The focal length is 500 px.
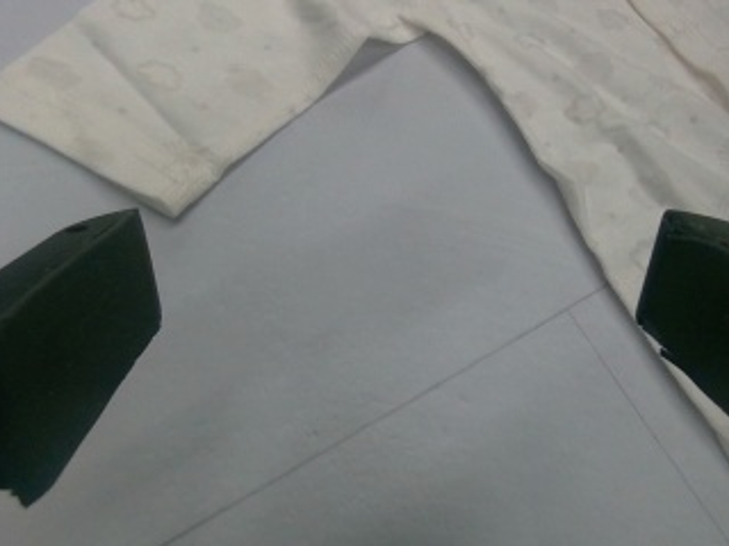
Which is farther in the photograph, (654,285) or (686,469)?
(686,469)

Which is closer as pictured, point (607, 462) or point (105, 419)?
point (105, 419)

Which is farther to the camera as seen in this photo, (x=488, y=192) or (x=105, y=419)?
(x=488, y=192)

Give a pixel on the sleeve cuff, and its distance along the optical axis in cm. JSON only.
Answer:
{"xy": [156, 171], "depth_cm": 17.5}

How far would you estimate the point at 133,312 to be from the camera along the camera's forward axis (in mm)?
81

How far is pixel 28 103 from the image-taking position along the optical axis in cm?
17.8

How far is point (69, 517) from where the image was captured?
134mm

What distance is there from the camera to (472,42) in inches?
8.80

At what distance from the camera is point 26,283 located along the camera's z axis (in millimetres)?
62

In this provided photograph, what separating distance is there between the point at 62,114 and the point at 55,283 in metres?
0.15

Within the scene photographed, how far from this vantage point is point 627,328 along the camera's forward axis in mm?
185

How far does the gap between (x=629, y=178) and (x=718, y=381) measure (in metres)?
0.16

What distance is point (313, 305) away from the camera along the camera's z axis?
16.9 centimetres

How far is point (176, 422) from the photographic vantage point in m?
0.15

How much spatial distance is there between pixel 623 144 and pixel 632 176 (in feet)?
0.05

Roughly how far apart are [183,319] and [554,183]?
0.508 feet

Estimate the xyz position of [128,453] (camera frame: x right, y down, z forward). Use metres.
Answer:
(-0.068, 0.052, 0.142)

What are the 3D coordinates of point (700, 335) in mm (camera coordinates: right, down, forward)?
(51, 10, 75)
